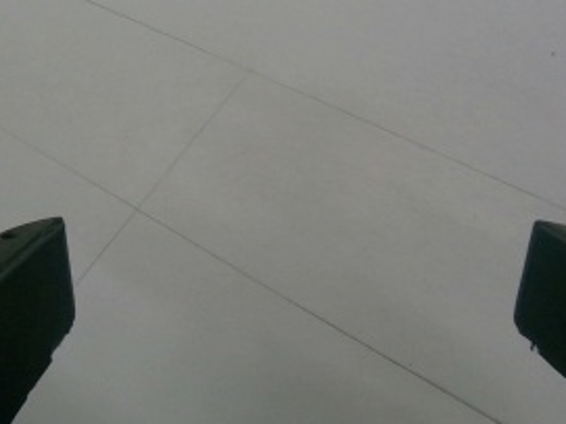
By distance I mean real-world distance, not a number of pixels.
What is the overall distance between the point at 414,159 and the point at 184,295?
0.12m

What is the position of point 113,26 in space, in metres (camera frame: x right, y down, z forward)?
(-0.095, -0.104, 0.247)

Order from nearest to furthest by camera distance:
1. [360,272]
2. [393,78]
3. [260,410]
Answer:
1. [260,410]
2. [360,272]
3. [393,78]

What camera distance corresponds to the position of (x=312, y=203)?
199mm

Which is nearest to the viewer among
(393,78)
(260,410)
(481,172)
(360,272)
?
(260,410)

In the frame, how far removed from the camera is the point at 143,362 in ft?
0.56

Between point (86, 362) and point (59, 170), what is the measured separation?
3.58 inches

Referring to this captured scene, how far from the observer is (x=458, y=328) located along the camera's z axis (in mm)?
177

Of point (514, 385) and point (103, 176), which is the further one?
point (103, 176)

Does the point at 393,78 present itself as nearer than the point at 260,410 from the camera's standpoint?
No

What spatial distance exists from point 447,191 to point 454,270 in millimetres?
36

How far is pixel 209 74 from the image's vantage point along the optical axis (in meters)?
0.23

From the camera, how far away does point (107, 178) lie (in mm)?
205

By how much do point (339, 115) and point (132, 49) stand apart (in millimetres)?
117

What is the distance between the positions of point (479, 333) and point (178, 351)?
114mm

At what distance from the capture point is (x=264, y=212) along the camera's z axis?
197 mm

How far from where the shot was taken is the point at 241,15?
250 millimetres

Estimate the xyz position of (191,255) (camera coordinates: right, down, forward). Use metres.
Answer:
(-0.039, 0.018, 0.188)

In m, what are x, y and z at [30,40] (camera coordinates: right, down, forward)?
(-0.141, -0.096, 0.243)

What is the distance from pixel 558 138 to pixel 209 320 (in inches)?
6.89

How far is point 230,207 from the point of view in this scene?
0.20m

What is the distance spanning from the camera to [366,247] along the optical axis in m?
0.19

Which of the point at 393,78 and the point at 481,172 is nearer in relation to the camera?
the point at 481,172
